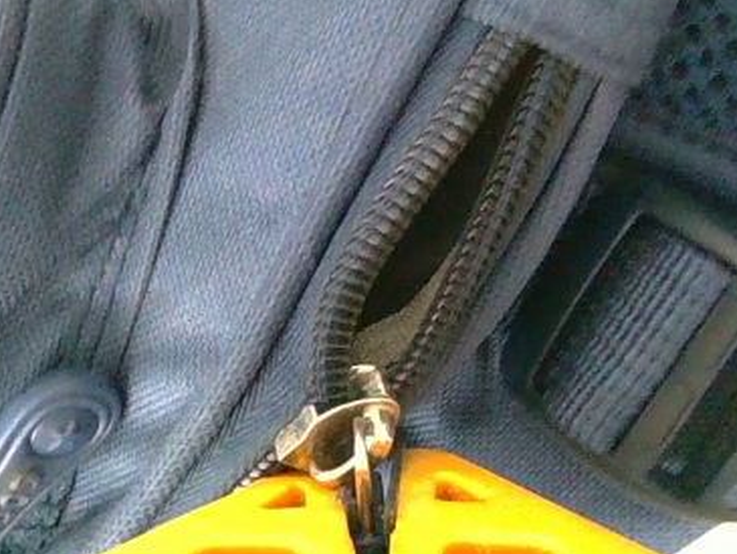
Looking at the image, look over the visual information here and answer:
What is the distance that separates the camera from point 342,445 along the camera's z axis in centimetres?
8.8

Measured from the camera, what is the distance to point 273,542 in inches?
2.91

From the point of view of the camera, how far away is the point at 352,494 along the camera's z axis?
82mm

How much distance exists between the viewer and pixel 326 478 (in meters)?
0.085

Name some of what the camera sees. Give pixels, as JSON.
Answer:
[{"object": "strap buckle", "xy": [707, 385]}, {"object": "zipper", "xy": [433, 231]}]

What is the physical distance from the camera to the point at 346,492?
83 mm

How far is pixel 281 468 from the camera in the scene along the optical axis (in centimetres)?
8.9

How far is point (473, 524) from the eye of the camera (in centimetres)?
7.5
